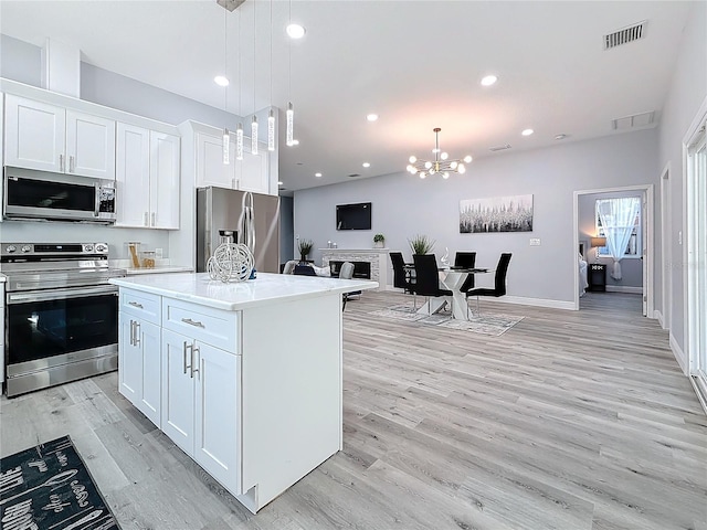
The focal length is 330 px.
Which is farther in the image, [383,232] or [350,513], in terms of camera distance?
[383,232]

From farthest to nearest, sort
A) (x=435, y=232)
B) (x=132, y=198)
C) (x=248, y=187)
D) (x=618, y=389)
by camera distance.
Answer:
(x=435, y=232) > (x=248, y=187) > (x=132, y=198) > (x=618, y=389)

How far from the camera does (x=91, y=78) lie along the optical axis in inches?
135

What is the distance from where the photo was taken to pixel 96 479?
5.20 ft

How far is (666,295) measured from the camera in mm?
4414

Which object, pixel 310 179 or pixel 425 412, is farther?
pixel 310 179

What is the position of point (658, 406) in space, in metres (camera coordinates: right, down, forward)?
(2.11, 0.98, 2.31)

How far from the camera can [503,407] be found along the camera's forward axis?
7.55 ft

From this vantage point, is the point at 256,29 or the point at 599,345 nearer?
the point at 256,29

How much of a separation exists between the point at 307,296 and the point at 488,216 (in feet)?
20.5

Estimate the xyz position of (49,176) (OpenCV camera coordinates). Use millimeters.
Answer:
(-2689, -786, 2955)

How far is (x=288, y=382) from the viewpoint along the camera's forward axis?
1.53 m

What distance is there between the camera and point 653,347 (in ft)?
12.1

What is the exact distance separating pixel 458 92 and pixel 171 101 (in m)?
3.46

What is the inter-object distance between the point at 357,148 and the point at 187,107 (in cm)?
301

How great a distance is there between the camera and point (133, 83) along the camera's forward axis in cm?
373

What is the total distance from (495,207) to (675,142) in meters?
3.37

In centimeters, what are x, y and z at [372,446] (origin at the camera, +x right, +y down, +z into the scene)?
(11, 101, 186)

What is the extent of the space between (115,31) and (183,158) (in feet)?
4.10

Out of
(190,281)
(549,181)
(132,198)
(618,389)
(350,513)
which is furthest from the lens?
(549,181)

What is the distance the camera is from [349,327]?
4.64m

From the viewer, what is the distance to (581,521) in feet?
4.37

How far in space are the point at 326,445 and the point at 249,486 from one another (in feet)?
1.55
